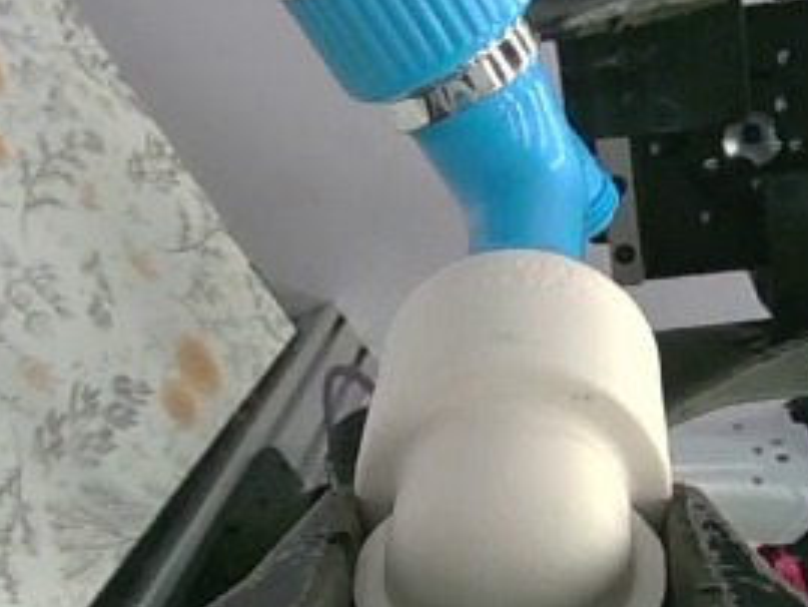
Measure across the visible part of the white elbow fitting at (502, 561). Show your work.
Real size ≈ 3.2 cm
Endpoints: (358, 561), (662, 561)
Apparent size = 662 - 358 = 304 px
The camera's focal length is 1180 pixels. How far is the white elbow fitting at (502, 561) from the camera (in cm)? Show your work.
Depth = focal length * real size / apparent size = 1180 * 3.2 / 304 = 12.4 cm
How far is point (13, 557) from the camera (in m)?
0.492
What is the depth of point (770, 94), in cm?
32.5
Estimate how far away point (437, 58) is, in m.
0.184
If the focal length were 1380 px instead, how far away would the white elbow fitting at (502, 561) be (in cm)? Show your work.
Depth = focal length * real size / apparent size = 1380 * 3.2 / 304 = 14.5 cm
